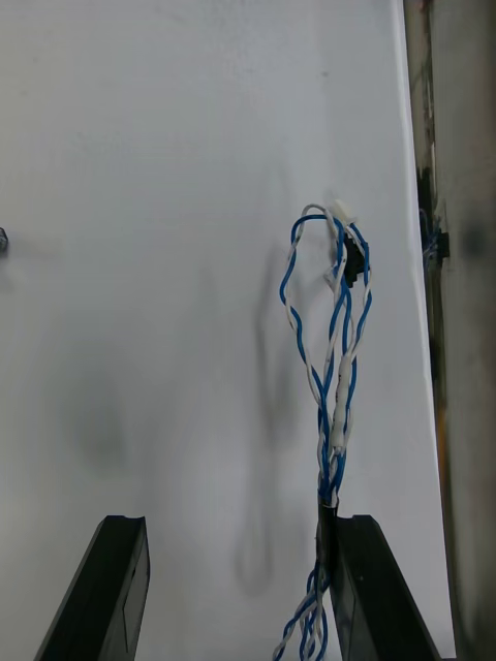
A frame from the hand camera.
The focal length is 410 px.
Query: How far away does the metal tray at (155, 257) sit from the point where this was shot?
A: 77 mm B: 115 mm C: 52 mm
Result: B
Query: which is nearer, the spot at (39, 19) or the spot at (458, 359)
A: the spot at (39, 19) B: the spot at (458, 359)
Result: A
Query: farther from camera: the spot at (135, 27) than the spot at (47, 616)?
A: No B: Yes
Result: A
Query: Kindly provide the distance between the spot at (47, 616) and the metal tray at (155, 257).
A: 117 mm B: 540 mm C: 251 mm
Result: A
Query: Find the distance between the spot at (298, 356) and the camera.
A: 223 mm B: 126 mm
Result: B
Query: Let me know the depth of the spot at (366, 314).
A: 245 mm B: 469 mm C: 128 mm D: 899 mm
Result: C
